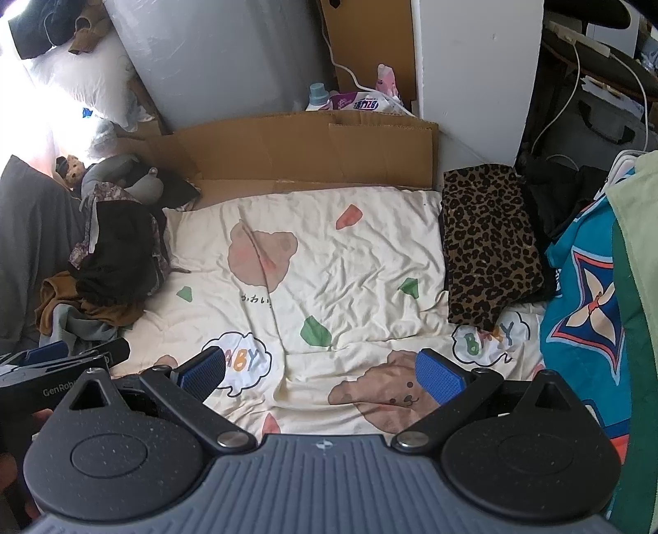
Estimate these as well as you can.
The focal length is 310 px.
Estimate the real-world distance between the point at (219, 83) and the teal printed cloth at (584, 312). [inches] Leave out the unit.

36.0

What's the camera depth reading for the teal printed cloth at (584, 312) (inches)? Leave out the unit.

12.8

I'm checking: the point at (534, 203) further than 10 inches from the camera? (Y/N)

Y

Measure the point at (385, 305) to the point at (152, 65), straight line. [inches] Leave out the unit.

34.4

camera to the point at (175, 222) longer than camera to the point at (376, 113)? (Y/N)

Y

